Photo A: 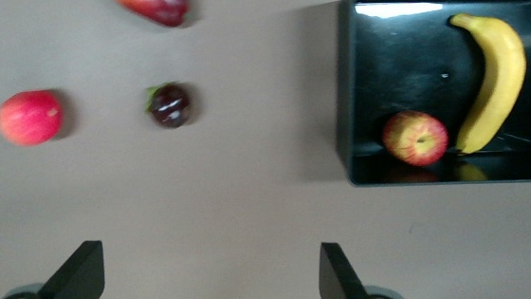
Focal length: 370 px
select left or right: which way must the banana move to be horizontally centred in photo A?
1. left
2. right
1. left
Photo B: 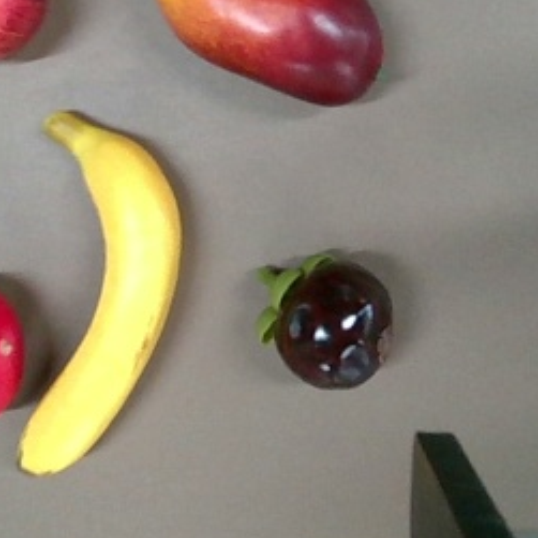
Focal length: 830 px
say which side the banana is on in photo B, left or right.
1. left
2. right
1. left
